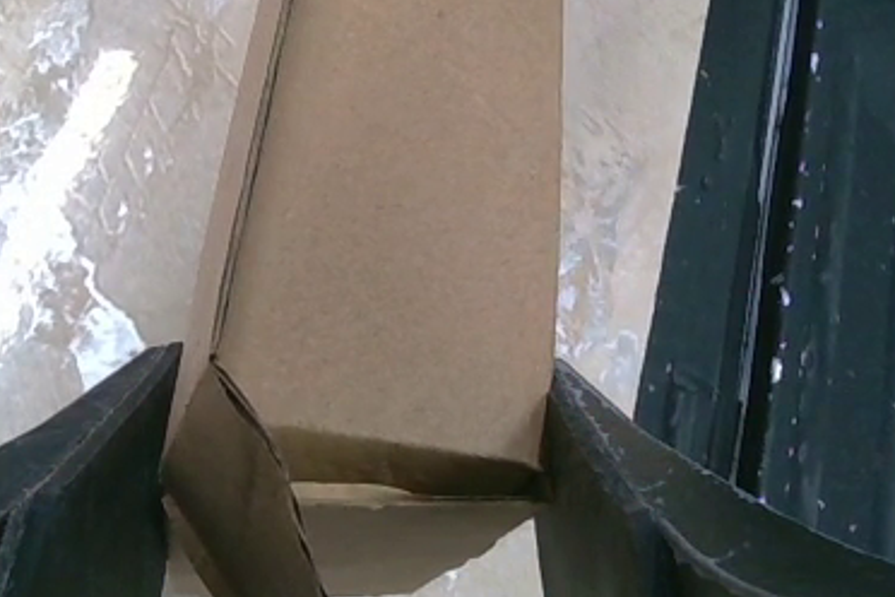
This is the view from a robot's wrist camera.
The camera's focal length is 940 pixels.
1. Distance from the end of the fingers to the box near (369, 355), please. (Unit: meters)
0.024 meters.
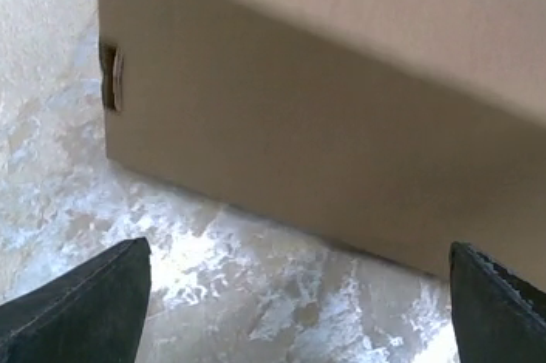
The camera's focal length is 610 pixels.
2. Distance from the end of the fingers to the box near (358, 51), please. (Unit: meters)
0.061 meters.
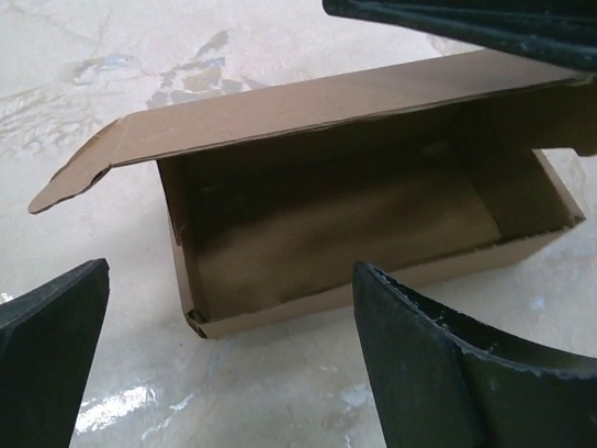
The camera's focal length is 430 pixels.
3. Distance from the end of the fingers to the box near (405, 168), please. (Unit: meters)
0.161 meters.
